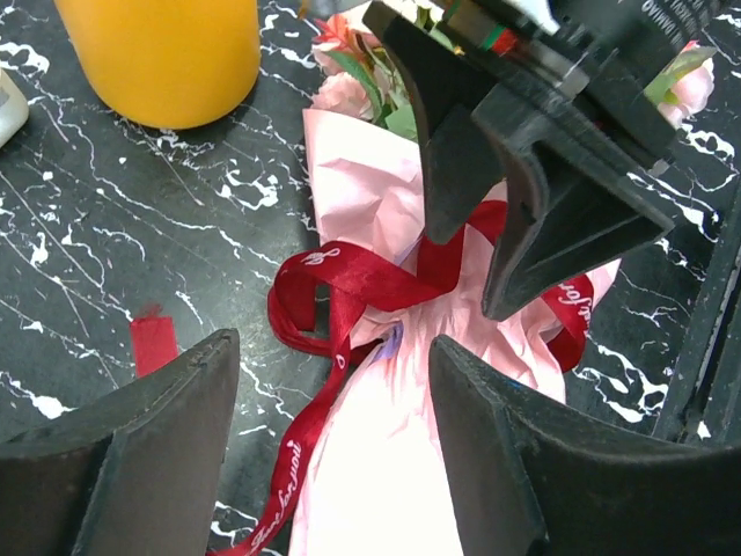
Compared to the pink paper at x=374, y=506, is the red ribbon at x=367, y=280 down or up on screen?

Up.

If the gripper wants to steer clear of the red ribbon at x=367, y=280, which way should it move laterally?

Left.

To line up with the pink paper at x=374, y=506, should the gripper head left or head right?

Right.

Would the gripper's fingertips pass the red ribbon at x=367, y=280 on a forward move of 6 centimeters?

No.

